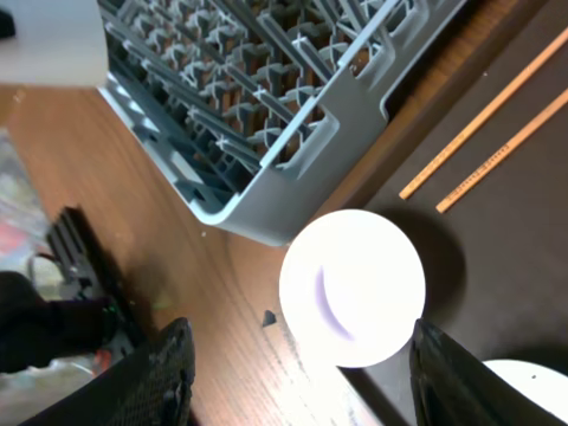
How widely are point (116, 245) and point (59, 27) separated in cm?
32.1

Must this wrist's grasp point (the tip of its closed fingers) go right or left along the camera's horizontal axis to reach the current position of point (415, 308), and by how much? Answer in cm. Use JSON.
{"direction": "right", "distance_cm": 9.0}

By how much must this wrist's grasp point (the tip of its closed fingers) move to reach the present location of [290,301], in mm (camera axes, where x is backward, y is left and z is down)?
(-231, -3, 40)

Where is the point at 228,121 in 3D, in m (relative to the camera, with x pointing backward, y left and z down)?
(-0.450, 0.064, -0.107)

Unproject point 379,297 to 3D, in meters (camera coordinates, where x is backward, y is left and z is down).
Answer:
(-0.320, -0.080, 0.071)

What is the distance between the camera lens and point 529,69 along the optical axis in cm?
29.7

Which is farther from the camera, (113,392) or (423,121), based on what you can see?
(423,121)

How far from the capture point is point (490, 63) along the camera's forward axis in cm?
31.5

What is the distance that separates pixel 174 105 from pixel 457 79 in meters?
0.336

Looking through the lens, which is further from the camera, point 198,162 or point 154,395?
point 198,162

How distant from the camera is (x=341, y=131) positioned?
32.1 centimetres

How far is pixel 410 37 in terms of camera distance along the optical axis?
30.1cm

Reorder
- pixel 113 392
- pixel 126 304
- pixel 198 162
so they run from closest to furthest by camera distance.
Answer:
pixel 113 392 < pixel 198 162 < pixel 126 304

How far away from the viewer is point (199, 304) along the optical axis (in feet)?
1.411

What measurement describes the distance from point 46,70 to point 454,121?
312mm

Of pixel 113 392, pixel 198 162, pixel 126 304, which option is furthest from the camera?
pixel 126 304

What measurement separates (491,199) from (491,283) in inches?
2.57

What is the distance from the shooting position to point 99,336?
0.442m

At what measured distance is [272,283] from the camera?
387 millimetres

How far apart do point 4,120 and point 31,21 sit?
0.663m

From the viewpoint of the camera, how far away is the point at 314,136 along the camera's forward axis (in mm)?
316

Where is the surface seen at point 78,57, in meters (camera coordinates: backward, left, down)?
(-0.268, 0.142, -0.108)

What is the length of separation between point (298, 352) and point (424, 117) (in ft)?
0.794

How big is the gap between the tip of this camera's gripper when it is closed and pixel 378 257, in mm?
240

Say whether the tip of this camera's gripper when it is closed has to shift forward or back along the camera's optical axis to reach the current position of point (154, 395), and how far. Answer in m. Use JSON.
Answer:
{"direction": "back", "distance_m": 0.017}

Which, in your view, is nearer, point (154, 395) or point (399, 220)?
point (154, 395)

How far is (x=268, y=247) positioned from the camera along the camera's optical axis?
1.304 ft
